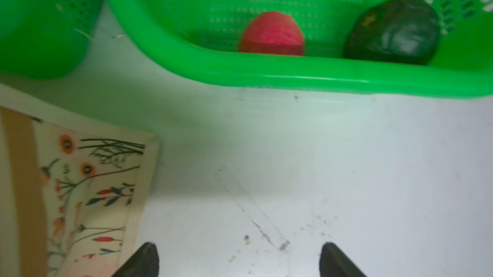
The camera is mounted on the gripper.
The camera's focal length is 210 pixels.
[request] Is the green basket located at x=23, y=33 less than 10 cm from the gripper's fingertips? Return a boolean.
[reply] False
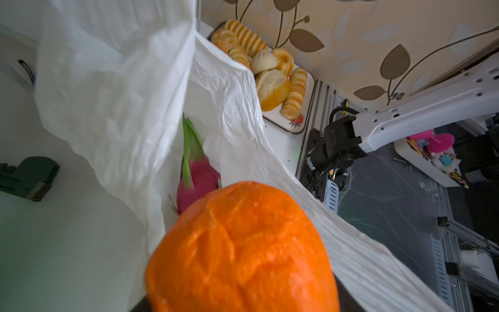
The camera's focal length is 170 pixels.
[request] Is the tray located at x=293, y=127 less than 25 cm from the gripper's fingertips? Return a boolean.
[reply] False
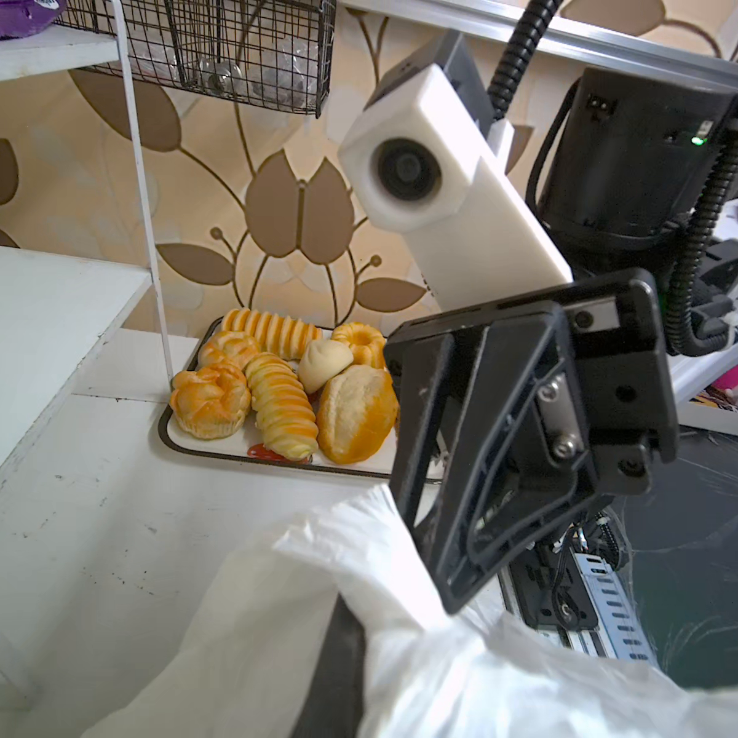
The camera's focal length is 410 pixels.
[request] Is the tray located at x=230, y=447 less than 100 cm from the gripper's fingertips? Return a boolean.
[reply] True
